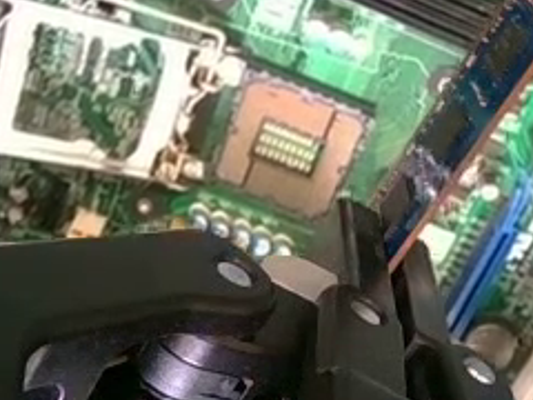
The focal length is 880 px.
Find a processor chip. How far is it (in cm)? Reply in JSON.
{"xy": [294, 136], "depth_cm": 28.1}
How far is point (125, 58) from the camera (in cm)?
26.8
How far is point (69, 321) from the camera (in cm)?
9.0
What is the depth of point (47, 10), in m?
0.235
